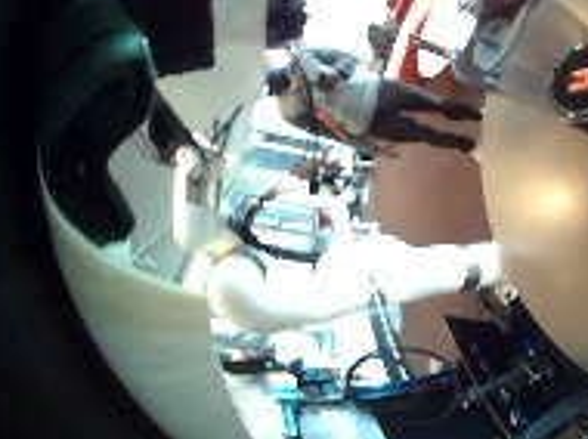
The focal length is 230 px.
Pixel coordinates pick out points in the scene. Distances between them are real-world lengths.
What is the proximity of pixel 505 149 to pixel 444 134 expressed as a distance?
4.073 feet

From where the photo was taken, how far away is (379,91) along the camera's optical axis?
46.30 inches

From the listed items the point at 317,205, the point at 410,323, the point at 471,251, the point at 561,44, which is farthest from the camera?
the point at 317,205

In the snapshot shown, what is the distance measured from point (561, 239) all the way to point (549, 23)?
1.101ft

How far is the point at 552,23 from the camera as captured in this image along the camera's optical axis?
5.0cm

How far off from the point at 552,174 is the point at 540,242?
0.13m

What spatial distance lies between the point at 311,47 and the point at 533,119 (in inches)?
51.36

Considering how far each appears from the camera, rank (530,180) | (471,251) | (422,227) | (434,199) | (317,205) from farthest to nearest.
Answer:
(317,205), (422,227), (434,199), (471,251), (530,180)

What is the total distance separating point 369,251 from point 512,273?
27.8 centimetres

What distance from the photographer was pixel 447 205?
1857 millimetres

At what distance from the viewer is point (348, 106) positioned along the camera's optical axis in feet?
4.09

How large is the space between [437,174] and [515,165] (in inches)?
79.47

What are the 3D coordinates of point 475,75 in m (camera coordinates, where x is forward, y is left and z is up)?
(0.135, -0.148, 0.125)

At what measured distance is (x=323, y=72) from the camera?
1.16 m

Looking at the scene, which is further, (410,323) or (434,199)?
(410,323)

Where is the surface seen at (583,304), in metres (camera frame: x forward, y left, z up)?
(0.173, -0.354, -0.186)

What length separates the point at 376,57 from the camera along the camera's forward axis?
11.762 feet

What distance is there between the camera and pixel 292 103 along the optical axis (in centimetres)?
127.0

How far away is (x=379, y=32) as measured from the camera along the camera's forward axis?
3.21m

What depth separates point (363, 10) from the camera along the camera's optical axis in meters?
3.44

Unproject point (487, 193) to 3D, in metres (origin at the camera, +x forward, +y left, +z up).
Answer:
(0.389, -0.396, 0.029)

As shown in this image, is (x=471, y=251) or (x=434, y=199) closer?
(x=471, y=251)

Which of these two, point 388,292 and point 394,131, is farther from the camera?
point 394,131
